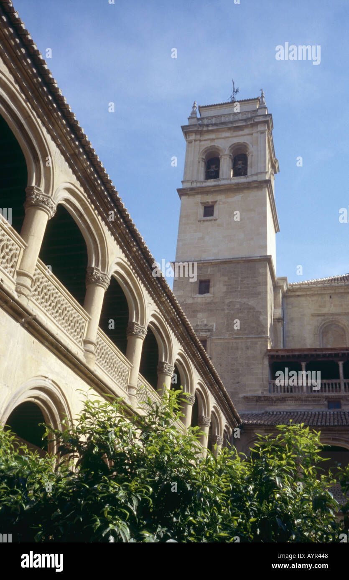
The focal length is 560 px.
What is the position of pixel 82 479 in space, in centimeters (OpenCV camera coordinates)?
(-98, 203, 602)

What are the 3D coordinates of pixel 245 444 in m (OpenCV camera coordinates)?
(2.89, 6.29, 22.84)

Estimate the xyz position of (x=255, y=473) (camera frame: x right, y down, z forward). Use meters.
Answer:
(0.97, 2.19, 6.71)

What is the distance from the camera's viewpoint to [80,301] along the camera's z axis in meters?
14.0

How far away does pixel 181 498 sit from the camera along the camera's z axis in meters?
6.21

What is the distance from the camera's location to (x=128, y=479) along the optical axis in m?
6.16

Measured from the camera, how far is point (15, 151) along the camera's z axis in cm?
970

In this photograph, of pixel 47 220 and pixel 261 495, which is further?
pixel 47 220

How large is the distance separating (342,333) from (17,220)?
22.1m

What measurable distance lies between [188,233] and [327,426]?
1369cm

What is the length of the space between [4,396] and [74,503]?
258cm

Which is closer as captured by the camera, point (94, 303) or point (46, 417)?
point (46, 417)

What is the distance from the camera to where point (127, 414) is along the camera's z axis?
11.7 m

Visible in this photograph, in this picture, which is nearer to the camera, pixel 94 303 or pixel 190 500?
pixel 190 500

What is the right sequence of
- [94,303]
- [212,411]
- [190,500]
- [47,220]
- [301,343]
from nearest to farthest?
[190,500] → [47,220] → [94,303] → [212,411] → [301,343]

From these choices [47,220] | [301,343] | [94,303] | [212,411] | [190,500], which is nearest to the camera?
[190,500]

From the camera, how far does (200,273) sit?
95.2ft

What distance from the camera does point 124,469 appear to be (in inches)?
248

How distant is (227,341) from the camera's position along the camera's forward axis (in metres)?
26.5

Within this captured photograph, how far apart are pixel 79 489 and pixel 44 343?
138 inches

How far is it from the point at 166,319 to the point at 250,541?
897cm

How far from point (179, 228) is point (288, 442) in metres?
24.4

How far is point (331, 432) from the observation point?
69.5 ft
